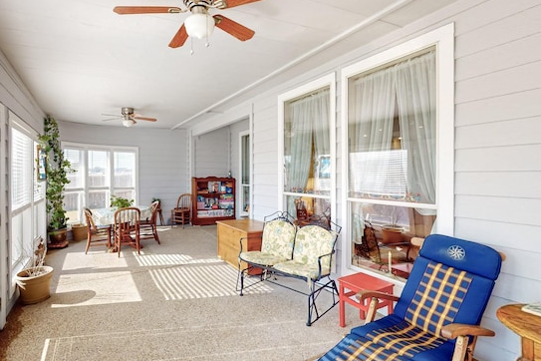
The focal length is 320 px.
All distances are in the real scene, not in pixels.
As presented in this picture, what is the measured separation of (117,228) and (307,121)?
3.95m

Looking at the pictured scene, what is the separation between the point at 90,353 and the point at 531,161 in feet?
11.6

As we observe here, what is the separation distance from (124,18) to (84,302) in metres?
3.02

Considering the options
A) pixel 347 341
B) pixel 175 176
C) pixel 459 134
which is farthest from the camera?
pixel 175 176

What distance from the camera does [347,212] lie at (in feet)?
11.8

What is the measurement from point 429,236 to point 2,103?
4.21 m

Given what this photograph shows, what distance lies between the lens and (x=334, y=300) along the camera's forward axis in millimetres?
3566

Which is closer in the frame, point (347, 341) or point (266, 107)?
point (347, 341)

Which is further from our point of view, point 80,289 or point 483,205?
point 80,289

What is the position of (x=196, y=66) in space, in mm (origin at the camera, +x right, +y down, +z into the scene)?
(-898, -1391, 3883)

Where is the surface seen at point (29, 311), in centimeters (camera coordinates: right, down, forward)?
(-255, 138, 341)

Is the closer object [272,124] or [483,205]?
[483,205]

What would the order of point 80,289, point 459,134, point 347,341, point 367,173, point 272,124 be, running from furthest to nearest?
point 272,124, point 80,289, point 367,173, point 459,134, point 347,341

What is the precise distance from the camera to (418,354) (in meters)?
1.86

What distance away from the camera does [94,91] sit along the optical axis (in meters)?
4.96

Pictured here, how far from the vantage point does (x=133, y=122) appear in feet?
20.8

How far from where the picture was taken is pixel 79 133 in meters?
7.83

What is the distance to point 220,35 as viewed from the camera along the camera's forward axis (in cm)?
300

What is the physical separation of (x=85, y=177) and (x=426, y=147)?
786 centimetres

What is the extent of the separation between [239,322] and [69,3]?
3058mm

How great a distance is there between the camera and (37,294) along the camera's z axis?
3614mm

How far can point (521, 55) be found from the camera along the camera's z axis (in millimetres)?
2147

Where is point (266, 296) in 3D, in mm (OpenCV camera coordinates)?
(-47, 1358, 3780)
